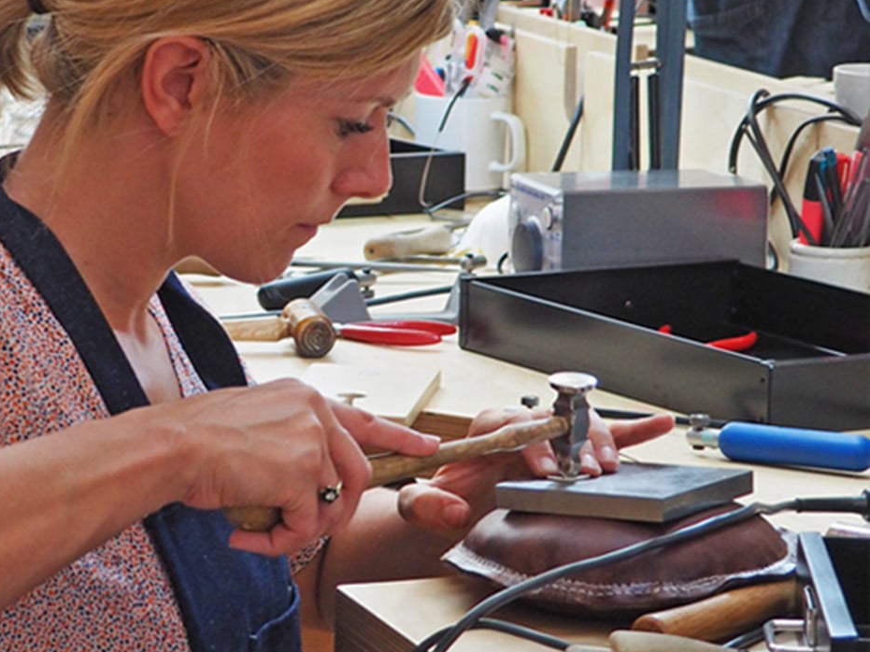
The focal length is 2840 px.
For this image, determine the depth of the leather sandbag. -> 1.55 meters
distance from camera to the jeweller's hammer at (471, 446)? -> 1.63 meters
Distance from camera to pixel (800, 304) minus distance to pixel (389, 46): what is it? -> 0.42 meters
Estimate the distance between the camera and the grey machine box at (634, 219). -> 2.13 meters
